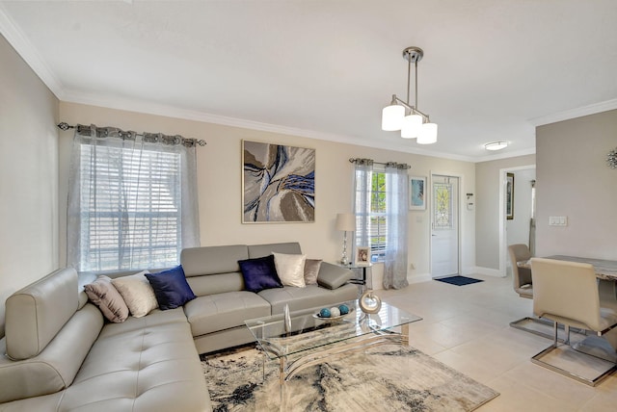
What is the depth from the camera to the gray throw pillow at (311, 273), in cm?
342.8
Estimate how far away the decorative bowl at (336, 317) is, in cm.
240.0
